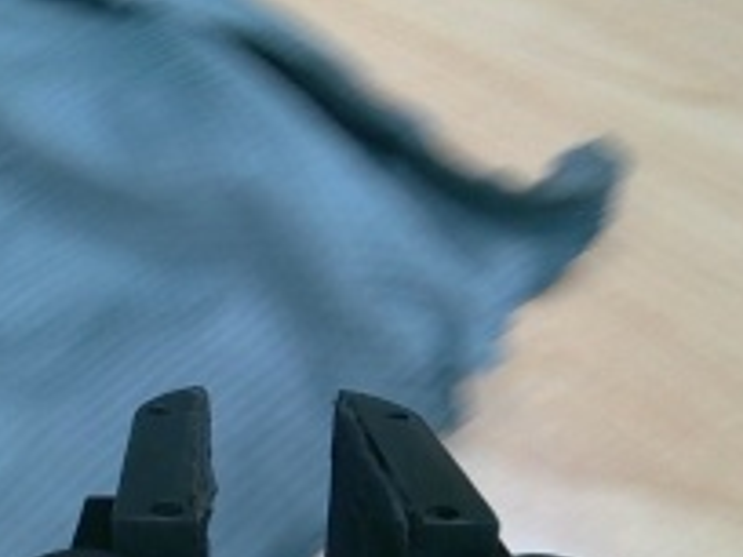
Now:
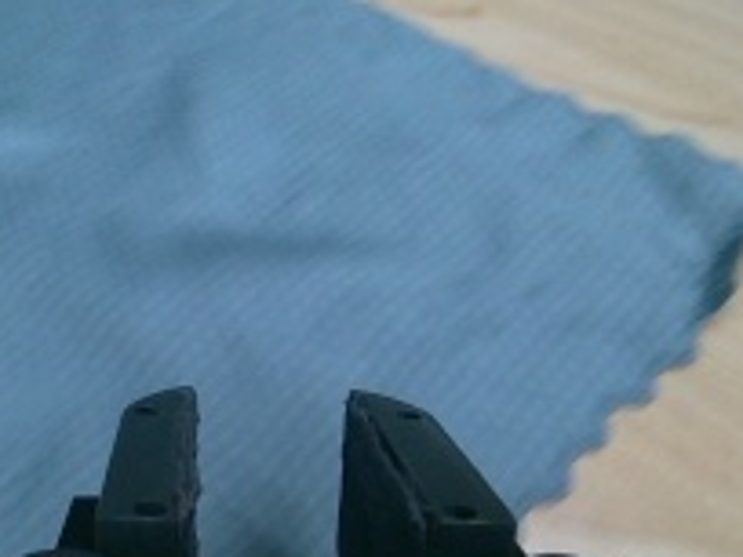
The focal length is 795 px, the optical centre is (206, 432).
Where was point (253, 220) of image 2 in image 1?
[264, 186]
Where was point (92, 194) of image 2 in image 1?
[115, 159]
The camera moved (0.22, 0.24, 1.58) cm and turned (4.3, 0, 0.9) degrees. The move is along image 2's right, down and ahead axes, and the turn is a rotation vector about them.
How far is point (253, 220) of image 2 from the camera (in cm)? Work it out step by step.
Same point in image 1: (264, 186)
Lens distortion: small
Corrected for the turn = (264, 186) rotated by (-4.3, 0, -0.9) degrees = (260, 249)
Shift in y = 249 - 220 = 29 px
Pixels from centre = 249 - 432 = -183 px
Depth = (focal length · move down - pixels from centre · move ahead) / shift = (795 · 0.24 - (-183) · 1.58) / 29 = (190.8 - (-289.14)) / 29 = 479.94 / 29 = 16.5 cm
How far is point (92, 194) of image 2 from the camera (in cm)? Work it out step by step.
Same point in image 1: (115, 159)
Lens distortion: small
Corrected for the turn = (115, 159) rotated by (-4.3, 0, -0.9) degrees = (113, 226)
Shift in y = 226 - 194 = 32 px
Pixels from centre = 226 - 432 = -206 px
Depth = (focal length · move down - pixels from centre · move ahead) / shift = (795 · 0.24 - (-206) · 1.58) / 32 = (190.8 - (-325.48)) / 32 = 516.28 / 32 = 16.1 cm
